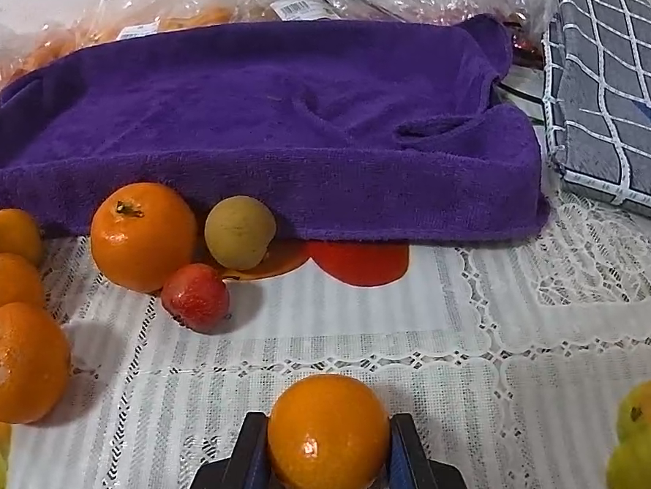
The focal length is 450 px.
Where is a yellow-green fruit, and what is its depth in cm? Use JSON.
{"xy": [241, 228], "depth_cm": 15.9}
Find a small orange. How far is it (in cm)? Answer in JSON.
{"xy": [326, 427], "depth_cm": 10.3}
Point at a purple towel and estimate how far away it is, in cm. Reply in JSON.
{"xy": [363, 129], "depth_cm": 22.4}
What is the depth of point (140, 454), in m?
0.125
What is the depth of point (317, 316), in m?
0.158
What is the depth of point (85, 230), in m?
0.187
